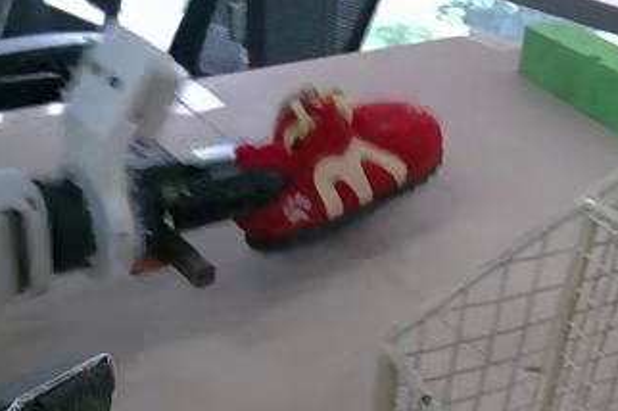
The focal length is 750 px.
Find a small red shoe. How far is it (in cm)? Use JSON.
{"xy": [348, 156], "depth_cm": 41.4}
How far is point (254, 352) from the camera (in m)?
0.379
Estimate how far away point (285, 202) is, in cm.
40.0
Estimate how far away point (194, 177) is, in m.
0.361
